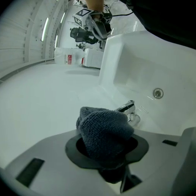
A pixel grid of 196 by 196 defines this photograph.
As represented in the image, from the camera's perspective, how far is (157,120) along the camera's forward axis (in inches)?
7.30

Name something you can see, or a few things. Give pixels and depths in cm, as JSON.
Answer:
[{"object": "bunched dark grey-blue cloth", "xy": [103, 128], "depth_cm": 6.5}, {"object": "white container", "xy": [68, 58], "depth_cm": 70.5}]

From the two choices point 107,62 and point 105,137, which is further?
point 107,62

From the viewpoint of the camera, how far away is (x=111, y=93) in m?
0.469

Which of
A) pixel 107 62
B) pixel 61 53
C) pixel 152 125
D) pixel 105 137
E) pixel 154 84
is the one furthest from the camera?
pixel 61 53

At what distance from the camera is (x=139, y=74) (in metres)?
0.338

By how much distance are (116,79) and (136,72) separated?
17.2cm

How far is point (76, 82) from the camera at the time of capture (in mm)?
661

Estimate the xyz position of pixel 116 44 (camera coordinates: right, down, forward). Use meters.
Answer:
(0.126, -0.405, 0.324)

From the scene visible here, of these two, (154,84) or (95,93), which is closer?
(154,84)

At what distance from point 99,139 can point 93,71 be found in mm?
1417

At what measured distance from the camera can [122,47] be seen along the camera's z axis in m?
0.298

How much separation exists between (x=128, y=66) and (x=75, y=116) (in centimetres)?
49.3

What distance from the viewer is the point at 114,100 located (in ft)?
1.409

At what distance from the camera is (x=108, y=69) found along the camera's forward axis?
1.560ft

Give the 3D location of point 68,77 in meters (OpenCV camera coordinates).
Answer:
(-0.414, -0.274, 0.744)

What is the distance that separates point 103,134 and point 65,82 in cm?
69.0

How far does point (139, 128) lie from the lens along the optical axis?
24.9cm
